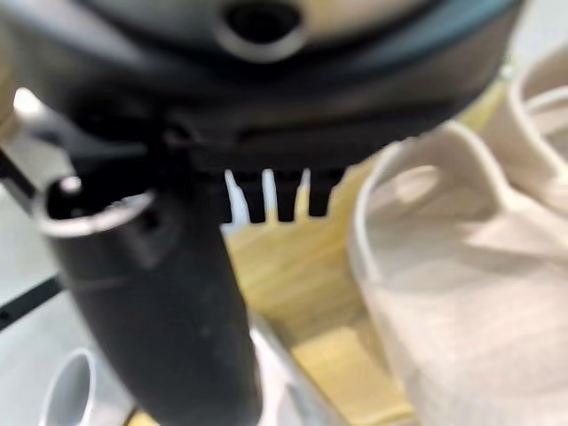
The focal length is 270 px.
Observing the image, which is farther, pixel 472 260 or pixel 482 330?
pixel 472 260

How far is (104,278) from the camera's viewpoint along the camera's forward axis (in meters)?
0.05

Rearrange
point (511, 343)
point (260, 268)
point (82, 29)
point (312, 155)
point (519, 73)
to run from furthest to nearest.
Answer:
point (260, 268) > point (519, 73) > point (511, 343) > point (312, 155) > point (82, 29)

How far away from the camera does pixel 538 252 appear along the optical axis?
0.10 meters

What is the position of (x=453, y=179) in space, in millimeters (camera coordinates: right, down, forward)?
(99, -23, 153)

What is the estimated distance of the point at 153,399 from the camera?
0.217 feet

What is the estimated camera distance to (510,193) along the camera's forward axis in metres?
0.12

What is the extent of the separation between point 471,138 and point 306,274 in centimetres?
16.5

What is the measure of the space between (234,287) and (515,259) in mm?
112

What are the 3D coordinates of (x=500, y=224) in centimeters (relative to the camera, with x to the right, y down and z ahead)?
(9.8, 0.2, 11.8)

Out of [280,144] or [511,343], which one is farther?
[511,343]

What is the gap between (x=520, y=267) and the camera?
10.2cm

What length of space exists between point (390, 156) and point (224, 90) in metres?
0.14

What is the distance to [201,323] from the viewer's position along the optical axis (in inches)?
2.40

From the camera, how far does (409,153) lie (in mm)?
167

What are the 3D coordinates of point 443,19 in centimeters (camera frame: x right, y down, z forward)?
(2.5, -3.1, 4.1)

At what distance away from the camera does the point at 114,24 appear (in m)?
0.04

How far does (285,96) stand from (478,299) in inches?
4.21

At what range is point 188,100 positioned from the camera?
0.04 m

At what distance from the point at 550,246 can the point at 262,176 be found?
11.2 cm

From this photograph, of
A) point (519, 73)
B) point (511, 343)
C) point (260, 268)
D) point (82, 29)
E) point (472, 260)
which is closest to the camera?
point (82, 29)

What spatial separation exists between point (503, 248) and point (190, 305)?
126mm

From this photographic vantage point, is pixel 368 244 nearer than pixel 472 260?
No
